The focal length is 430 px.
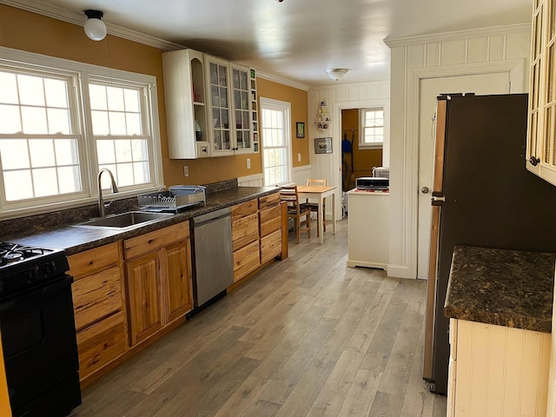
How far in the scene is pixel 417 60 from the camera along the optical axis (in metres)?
4.04

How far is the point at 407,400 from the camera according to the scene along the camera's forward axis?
236 cm

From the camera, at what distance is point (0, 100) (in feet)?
8.95

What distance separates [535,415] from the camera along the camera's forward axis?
1424mm

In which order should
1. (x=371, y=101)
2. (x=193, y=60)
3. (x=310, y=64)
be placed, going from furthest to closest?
(x=371, y=101)
(x=310, y=64)
(x=193, y=60)

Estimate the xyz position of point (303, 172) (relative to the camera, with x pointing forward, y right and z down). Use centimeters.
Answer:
(732, 43, -61)

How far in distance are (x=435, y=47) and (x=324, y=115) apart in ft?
11.0

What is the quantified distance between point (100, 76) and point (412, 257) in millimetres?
3269

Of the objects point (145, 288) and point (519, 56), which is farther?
point (519, 56)

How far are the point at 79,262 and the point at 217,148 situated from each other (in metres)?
2.18

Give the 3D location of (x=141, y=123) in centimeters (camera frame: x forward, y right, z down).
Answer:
(381, -120, -75)

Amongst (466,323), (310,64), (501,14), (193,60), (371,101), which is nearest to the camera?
(466,323)

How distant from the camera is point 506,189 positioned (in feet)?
7.03

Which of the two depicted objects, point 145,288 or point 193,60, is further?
point 193,60

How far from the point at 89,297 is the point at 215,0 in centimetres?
204

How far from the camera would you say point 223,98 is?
172 inches

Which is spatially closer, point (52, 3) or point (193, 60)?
point (52, 3)

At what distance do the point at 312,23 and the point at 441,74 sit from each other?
1.34m

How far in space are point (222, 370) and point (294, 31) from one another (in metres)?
2.77

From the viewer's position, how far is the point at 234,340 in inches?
122

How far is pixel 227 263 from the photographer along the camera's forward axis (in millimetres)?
3867

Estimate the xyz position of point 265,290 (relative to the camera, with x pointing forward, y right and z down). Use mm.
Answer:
(4117, -120, 781)

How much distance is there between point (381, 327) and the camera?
3.26 metres
